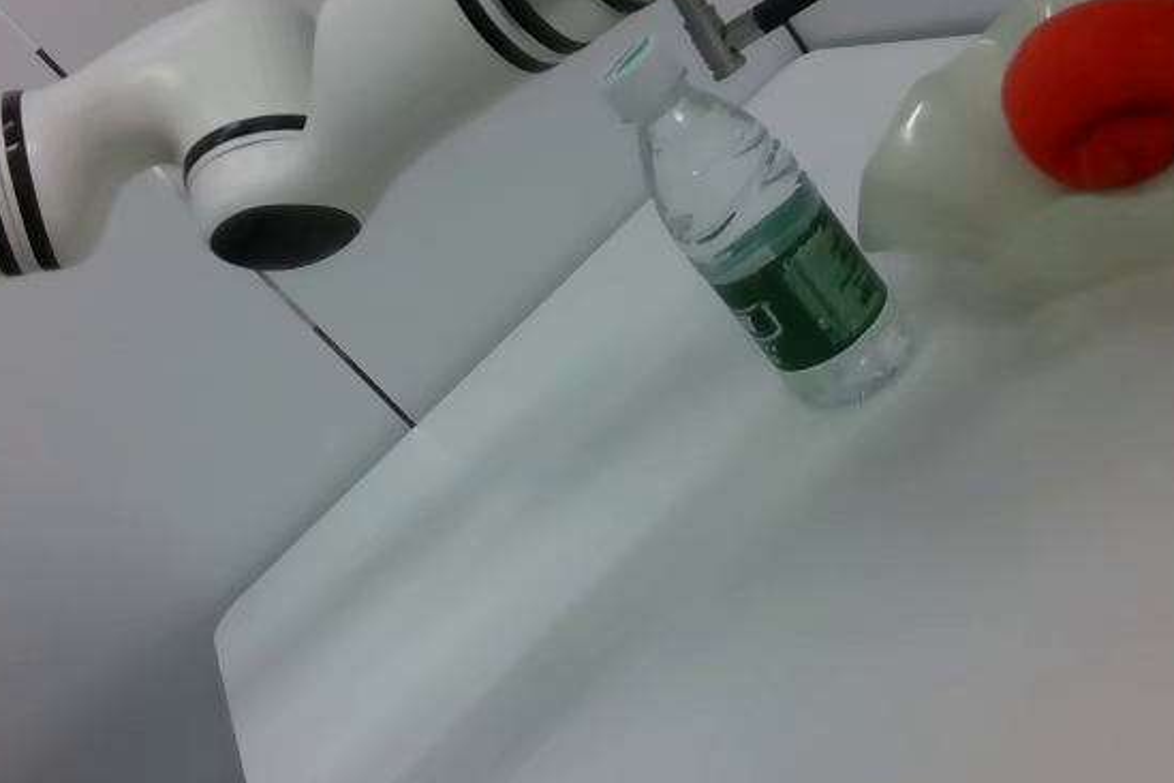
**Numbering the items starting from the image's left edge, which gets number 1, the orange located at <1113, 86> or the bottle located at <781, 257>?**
The bottle

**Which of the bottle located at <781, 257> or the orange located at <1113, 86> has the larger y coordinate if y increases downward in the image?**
The bottle

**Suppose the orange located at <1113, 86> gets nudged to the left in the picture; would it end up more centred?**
Yes

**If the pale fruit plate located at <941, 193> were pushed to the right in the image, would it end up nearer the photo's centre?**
No

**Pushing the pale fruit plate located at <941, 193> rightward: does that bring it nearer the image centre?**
No

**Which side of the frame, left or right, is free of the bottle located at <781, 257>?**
Left

